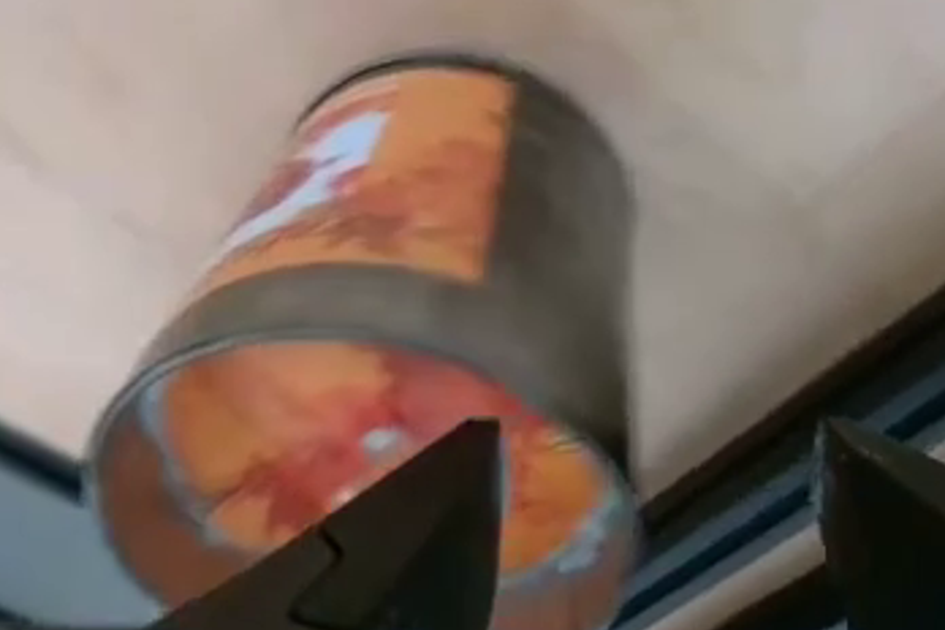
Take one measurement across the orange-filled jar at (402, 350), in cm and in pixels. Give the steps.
Actual size ~ 6.3 cm
Opposite edges: (189, 298), (624, 406)
Size in pixels = sqrt((624 - 189)**2 + (406 - 298)**2) = 448 px
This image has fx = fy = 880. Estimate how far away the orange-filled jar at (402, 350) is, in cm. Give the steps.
Depth = focal length * actual size / size in pixels = 880 * 6.3 / 448 = 12.4 cm
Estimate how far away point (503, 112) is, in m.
0.164
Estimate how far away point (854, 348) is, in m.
0.215
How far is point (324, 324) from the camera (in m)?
0.111
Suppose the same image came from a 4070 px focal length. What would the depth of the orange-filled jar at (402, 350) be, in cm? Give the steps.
Depth = focal length * actual size / size in pixels = 4070 * 6.3 / 448 = 57.2 cm
